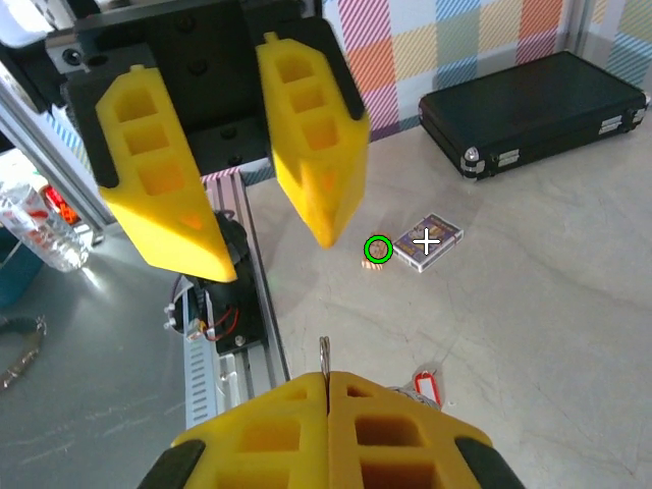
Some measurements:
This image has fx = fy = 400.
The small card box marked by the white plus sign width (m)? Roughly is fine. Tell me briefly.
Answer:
My estimate is 0.06 m.
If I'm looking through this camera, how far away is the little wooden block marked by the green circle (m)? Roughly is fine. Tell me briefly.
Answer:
The little wooden block marked by the green circle sits about 0.58 m away.
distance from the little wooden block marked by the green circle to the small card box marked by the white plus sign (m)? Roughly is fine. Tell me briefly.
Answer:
Roughly 0.07 m.
